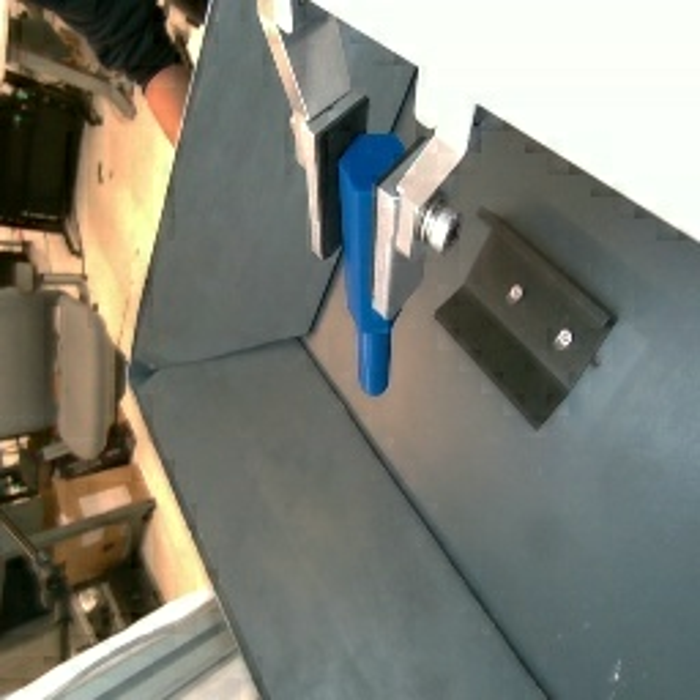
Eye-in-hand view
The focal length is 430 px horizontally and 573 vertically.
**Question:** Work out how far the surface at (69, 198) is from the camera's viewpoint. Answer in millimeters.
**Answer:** 2963

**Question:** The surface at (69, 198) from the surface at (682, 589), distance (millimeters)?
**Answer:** 3544

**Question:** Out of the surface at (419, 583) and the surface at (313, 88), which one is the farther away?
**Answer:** surface at (419, 583)

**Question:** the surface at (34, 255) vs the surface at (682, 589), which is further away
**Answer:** surface at (34, 255)

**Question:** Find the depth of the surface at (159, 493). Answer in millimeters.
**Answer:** 2119

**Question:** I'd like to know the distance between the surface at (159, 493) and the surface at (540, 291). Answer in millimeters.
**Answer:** 2136

